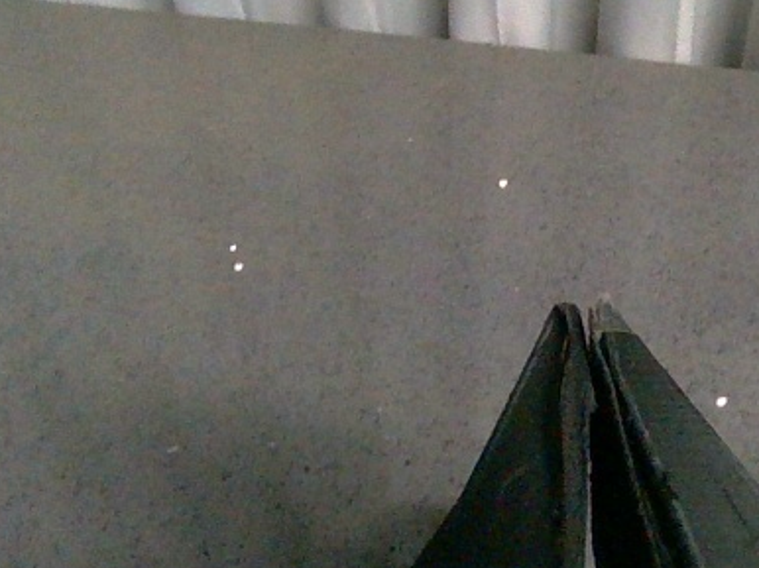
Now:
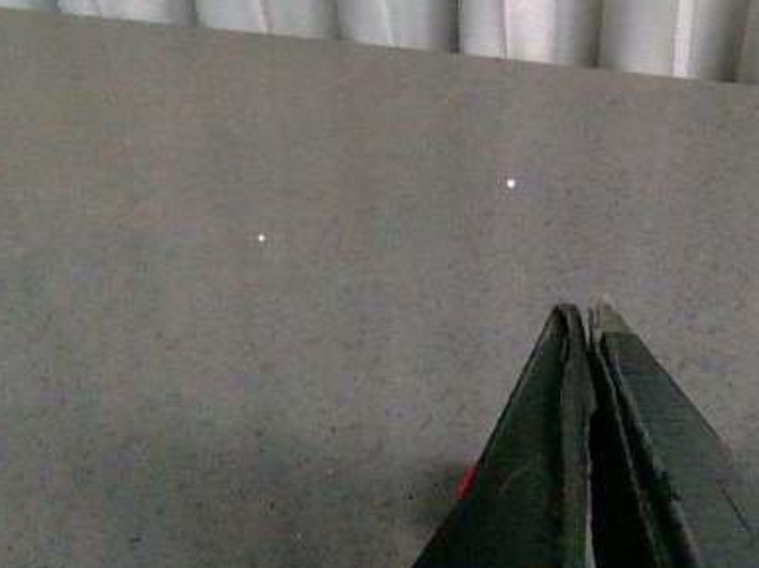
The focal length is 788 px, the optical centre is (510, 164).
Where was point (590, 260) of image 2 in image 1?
[589, 268]
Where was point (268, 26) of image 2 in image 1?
[247, 13]
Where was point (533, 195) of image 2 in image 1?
[527, 196]
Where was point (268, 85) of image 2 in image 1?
[247, 77]
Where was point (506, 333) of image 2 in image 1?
[497, 351]
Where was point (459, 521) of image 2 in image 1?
on the gripper
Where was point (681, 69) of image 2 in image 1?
[684, 54]
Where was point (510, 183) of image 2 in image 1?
[502, 183]
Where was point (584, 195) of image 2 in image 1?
[582, 195]
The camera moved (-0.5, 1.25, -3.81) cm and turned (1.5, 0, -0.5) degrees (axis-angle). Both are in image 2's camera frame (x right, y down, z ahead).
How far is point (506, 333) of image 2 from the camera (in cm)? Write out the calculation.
Same point in image 1: (497, 351)
Lens distortion: small
Corrected for the turn = (497, 351) rotated by (-1.5, 0, 0.5) degrees = (495, 373)
Disparity in y = 373 − 333 = 40 px
Pixels from centre = 373 − 164 = 209 px
Depth = (focal length × move down − pixels from centre × move ahead) ÷ disparity = (788 × 1.25 − 209 × (-3.81)) ÷ 40 = (985 − (-796.29)) ÷ 40 = 1781.29 ÷ 40 = 44.5 cm
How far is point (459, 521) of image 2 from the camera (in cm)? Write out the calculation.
Same point in image 1: it moves with the camera, so can't triangulate
Depth ≈ 6.4 cm
